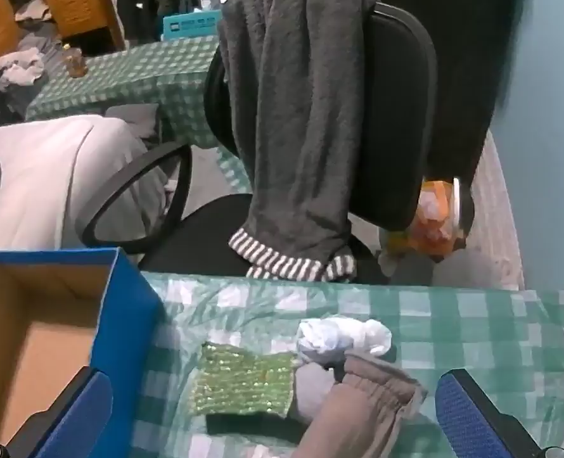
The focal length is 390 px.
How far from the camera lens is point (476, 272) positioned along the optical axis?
30.37 inches

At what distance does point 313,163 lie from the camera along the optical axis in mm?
663

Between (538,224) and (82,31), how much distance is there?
8.569 feet

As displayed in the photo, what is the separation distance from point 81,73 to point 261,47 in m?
1.62

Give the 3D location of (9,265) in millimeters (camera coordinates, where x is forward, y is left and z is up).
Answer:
(423, 357, -40)

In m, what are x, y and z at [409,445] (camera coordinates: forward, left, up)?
(0.325, -0.127, -0.208)

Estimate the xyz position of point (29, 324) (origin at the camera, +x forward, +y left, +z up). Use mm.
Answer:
(460, 359, -129)

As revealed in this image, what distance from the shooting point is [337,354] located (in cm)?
35.7

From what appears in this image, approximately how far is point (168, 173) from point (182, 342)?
1349 millimetres

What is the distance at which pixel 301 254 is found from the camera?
0.72 metres

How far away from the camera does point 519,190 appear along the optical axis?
0.79 meters

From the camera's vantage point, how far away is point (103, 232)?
1.18 meters

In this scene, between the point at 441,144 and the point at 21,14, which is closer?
the point at 441,144

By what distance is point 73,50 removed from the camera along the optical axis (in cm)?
168.7

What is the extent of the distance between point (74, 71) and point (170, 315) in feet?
6.13

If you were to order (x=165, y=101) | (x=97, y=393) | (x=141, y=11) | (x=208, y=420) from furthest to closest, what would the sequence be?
1. (x=141, y=11)
2. (x=165, y=101)
3. (x=208, y=420)
4. (x=97, y=393)

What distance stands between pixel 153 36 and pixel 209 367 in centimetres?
216.6

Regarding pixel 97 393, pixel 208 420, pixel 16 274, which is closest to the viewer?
pixel 97 393

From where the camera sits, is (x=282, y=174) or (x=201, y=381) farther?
(x=282, y=174)

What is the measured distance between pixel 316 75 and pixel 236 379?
1.514ft

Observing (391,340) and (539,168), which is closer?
(391,340)

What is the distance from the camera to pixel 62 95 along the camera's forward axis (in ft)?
5.37

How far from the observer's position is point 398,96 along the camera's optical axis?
52.4 centimetres
